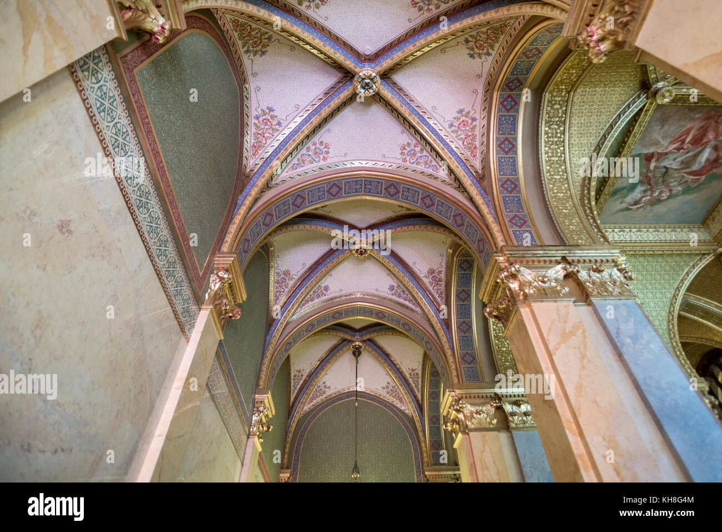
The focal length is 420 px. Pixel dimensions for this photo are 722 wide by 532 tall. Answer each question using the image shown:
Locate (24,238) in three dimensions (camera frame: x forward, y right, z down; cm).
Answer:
(254, -202, -17)

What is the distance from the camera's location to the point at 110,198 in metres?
3.37

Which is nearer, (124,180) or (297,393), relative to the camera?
(124,180)

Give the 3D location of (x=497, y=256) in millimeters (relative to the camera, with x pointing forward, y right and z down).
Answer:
(5344, 1732, -119)

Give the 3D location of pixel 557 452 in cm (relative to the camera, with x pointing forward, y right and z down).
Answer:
(400, 186, 177)

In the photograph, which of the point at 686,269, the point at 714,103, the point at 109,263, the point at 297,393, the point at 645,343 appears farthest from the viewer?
the point at 297,393

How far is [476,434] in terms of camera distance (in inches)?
288

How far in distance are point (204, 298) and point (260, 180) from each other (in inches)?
84.2

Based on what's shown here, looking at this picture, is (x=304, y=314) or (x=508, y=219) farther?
(x=304, y=314)

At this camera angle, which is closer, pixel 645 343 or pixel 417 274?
pixel 645 343

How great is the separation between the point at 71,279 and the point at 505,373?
7260mm

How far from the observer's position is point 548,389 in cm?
414

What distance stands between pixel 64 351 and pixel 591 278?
5.03m

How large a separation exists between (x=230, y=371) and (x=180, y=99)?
3.98 m

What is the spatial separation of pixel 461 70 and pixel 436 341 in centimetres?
525

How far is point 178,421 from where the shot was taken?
413 cm

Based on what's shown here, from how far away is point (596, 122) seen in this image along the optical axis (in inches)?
226

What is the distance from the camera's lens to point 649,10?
8.96ft

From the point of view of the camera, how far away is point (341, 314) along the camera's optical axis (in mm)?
9922

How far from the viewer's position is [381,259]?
9008 millimetres

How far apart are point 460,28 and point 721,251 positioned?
5835mm

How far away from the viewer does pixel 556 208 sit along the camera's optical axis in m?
5.56
